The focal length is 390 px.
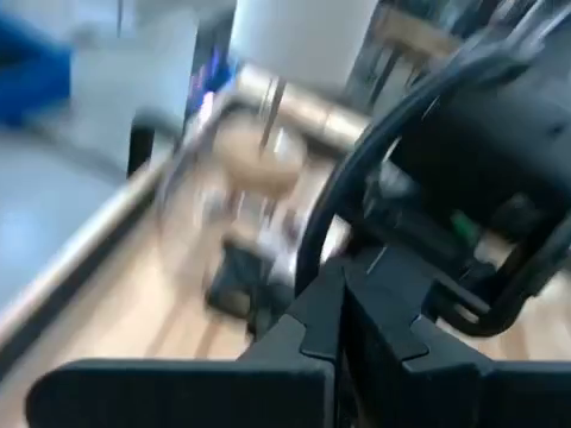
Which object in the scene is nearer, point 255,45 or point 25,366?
point 25,366

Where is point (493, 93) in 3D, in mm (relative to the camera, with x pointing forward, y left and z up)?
(131, -73, 43)

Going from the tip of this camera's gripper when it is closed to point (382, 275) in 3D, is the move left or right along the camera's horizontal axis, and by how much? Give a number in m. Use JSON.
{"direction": "right", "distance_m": 0.020}

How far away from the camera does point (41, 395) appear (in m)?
0.037

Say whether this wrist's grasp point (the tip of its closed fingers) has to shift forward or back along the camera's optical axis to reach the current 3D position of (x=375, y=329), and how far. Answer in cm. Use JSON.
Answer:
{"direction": "back", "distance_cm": 3.9}

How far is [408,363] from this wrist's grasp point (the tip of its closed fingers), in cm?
5.2

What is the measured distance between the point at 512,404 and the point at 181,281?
414mm

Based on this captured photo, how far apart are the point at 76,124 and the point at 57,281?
1.616 metres

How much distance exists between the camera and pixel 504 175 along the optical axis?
134 mm

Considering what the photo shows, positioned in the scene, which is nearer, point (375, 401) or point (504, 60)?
point (375, 401)

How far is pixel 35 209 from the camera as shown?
4.621ft

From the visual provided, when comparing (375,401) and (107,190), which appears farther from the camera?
(107,190)

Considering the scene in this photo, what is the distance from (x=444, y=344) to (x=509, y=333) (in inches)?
21.21

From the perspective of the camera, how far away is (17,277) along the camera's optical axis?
1.233 metres

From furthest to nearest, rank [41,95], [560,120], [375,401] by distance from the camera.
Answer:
1. [41,95]
2. [560,120]
3. [375,401]

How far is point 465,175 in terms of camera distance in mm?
141

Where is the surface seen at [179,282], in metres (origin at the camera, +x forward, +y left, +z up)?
(0.421, 0.114, -0.074)

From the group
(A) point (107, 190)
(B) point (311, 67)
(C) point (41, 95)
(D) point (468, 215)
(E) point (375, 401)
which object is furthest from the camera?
(C) point (41, 95)

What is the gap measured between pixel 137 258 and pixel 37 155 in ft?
4.712

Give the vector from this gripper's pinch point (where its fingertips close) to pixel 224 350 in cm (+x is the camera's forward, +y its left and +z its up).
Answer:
(27.7, 7.7, -11.5)

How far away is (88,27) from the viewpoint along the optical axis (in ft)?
7.674

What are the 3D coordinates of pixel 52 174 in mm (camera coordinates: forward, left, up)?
(1533, 892, 153)

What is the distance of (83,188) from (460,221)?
1.624 meters

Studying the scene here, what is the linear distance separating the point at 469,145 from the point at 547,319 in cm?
54.5

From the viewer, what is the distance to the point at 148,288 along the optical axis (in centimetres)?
40.6

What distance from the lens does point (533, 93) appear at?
0.129 metres

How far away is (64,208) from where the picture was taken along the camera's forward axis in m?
1.447
